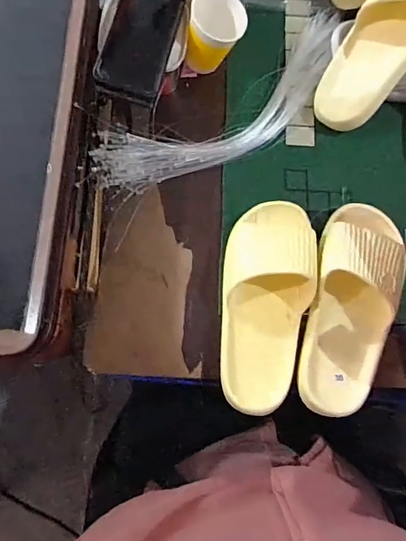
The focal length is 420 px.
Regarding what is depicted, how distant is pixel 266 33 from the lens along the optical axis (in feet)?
1.998

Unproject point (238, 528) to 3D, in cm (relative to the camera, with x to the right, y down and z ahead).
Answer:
(2.9, 21.0, 34.3)

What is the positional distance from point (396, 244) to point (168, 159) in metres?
0.296

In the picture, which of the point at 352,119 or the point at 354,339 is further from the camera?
the point at 352,119

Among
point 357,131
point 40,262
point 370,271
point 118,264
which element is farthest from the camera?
point 357,131

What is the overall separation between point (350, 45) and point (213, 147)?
22.1 centimetres

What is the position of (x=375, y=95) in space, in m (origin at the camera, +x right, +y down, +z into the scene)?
(0.213, -0.217, 0.516)

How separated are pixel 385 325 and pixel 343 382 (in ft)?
0.259

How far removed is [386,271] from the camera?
1.522 feet

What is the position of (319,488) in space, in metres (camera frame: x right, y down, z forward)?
(0.115, 0.217, 0.421)

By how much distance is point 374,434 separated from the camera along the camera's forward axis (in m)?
0.520

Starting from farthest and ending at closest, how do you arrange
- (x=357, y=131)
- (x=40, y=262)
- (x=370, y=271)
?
(x=357, y=131) > (x=370, y=271) > (x=40, y=262)

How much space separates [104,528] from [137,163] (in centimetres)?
39.4

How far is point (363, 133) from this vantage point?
56.5cm

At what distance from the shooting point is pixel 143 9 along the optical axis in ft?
1.875

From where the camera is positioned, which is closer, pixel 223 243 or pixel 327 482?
pixel 327 482

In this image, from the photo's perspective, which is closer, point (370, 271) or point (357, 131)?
point (370, 271)

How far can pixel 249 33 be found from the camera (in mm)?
612

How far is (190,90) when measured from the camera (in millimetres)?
586

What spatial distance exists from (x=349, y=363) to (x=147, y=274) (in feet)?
0.845

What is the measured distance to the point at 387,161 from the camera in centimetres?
56.5

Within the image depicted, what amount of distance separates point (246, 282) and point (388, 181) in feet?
0.844

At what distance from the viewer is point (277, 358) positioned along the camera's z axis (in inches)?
18.29
